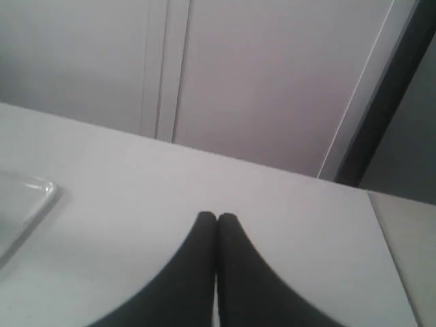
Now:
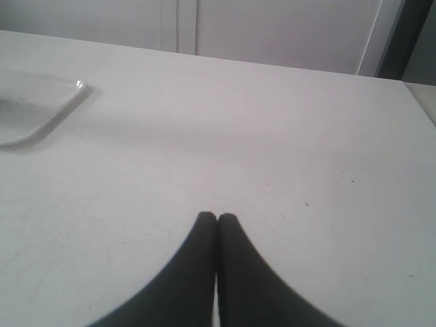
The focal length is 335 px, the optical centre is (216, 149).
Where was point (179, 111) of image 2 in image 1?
[147, 226]
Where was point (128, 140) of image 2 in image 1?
[90, 270]
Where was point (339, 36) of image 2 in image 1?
[312, 116]
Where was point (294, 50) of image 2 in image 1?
[269, 123]
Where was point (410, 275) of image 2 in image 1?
out of view
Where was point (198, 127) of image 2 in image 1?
[164, 249]
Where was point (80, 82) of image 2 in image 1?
[50, 185]
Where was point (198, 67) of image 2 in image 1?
[172, 163]
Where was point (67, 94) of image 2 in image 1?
[35, 201]
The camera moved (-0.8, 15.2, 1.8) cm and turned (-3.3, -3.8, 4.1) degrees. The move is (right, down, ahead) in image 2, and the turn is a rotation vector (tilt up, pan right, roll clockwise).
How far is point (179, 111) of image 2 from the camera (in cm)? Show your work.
In image 1: (147, 226)
Lens distortion: small
With the camera's turn undone = (147, 226) rotated by (3.3, 3.8, -4.1) degrees = (175, 209)
Disparity in y = 209 - 111 = 98 px
Pixels from centre = 209 - 149 = 60 px
Depth = (focal length * move down - pixels from centre * move ahead) / disparity = (335 * 15.2 - 60 * 1.8) / 98 = (5092 - 108) / 98 = 4984 / 98 = 50.9 cm
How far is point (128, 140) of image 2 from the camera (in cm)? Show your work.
In image 1: (90, 270)
Lens distortion: small
With the camera's turn undone = (90, 270) rotated by (3.3, 3.8, -4.1) degrees = (125, 254)
Disparity in y = 254 - 140 = 114 px
Pixels from centre = 254 - 149 = 105 px
Depth = (focal length * move down - pixels from centre * move ahead) / disparity = (335 * 15.2 - 105 * 1.8) / 114 = (5092 - 189) / 114 = 4903 / 114 = 43.0 cm
